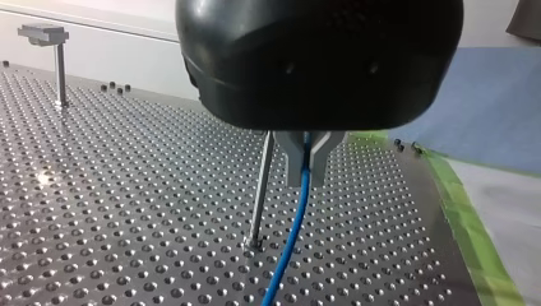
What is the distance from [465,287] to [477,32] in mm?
1084

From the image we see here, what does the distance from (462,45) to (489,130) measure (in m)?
0.472

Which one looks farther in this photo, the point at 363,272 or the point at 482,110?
the point at 482,110

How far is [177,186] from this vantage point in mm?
415

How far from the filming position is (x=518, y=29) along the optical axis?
1.140 m

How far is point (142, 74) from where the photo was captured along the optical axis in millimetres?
1179

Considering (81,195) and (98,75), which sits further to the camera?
(98,75)

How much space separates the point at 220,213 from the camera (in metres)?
0.381

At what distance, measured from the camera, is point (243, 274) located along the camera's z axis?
305mm

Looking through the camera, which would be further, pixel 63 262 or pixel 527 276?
pixel 527 276

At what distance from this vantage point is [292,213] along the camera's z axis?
404 mm

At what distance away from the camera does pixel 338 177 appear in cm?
50.6

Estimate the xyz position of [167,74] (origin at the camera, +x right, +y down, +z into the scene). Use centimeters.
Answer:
(-32.3, -27.3, 117.0)

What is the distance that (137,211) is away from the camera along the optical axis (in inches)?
14.36

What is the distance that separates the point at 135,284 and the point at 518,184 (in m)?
0.585

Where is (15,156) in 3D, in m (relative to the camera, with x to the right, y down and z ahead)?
(-0.279, -0.010, 0.419)

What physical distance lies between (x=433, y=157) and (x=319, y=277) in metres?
0.413

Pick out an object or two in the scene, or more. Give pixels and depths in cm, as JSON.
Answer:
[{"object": "post", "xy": [258, 196], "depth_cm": 32.6}]
